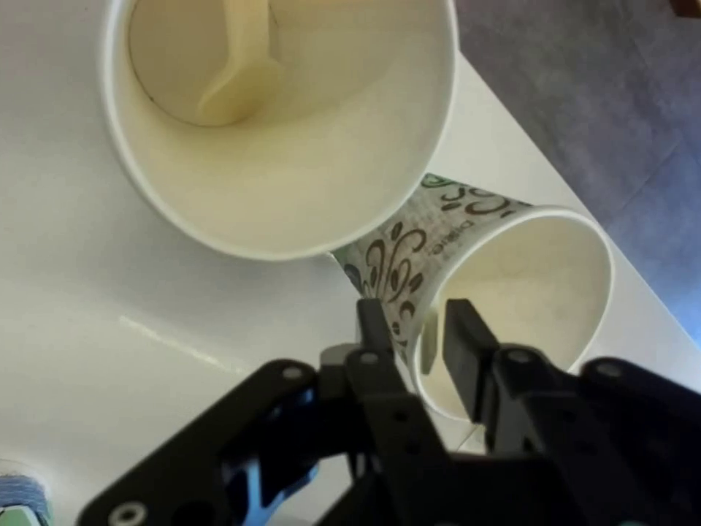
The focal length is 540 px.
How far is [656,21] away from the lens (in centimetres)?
143.3

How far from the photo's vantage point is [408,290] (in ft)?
0.58

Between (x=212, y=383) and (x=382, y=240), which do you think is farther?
(x=212, y=383)

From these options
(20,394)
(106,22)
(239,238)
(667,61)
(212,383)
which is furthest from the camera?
(667,61)

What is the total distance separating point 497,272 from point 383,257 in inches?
2.70

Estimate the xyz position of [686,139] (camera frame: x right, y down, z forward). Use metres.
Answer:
(1.005, -0.370, 1.671)

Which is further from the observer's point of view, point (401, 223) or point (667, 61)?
point (667, 61)

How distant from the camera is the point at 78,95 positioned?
0.20m

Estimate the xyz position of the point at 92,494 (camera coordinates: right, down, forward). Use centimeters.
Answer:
(-14.2, 12.8, 28.7)

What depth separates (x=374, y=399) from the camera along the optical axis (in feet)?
0.34

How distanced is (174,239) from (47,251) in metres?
0.05

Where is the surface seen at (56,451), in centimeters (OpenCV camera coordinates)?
(-15.0, 9.6, 26.5)

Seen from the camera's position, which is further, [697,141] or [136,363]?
[697,141]

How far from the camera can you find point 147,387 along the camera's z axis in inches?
10.75

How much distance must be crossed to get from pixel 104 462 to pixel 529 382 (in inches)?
9.89

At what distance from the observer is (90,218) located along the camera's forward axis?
0.23 metres

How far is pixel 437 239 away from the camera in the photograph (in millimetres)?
176

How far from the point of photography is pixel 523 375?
120 mm

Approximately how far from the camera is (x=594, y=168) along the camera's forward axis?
61.65 inches

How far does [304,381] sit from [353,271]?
0.11m

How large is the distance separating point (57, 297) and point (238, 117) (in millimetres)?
115

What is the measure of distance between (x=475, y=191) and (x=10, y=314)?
0.667 feet

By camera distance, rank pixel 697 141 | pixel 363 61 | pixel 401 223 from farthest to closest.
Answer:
pixel 697 141 → pixel 401 223 → pixel 363 61
